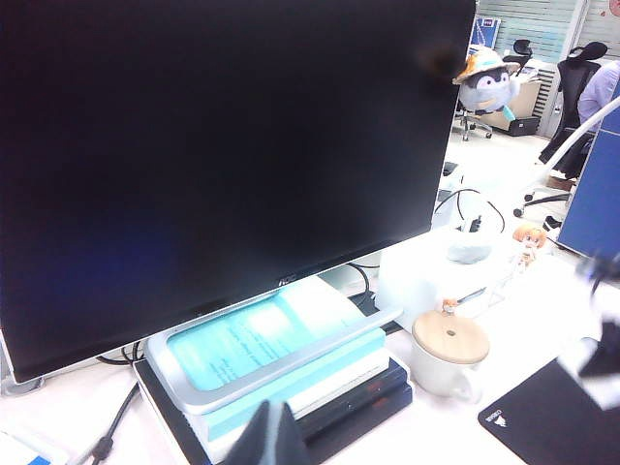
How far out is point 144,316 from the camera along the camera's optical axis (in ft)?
1.328

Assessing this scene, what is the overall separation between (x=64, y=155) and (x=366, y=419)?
43.2 cm

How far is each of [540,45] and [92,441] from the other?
543.8cm

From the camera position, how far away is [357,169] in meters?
0.501

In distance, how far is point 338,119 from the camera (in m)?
0.453

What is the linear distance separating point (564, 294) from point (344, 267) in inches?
16.89

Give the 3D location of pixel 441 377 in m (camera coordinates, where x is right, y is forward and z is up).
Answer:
(0.163, 0.584, -0.190)

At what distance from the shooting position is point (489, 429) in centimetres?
56.4

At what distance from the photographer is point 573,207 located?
7.661 ft

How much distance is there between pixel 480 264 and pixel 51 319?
590 millimetres

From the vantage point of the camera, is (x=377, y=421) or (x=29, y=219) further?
(x=377, y=421)

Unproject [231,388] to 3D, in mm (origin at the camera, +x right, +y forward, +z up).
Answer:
(-92, 464, -164)

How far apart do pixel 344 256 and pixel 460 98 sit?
0.241 meters

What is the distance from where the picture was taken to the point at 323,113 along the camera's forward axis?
438mm

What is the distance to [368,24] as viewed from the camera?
0.430 m

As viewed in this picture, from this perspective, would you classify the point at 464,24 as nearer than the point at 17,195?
No

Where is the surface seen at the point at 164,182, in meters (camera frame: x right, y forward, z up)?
(-0.127, 0.364, 0.042)

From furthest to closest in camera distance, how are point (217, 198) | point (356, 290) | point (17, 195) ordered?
point (356, 290), point (217, 198), point (17, 195)

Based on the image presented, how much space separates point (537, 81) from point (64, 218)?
5207mm

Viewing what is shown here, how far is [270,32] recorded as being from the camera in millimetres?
370

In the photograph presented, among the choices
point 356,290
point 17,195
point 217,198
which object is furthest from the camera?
point 356,290

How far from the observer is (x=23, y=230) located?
1.031ft

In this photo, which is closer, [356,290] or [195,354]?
[195,354]
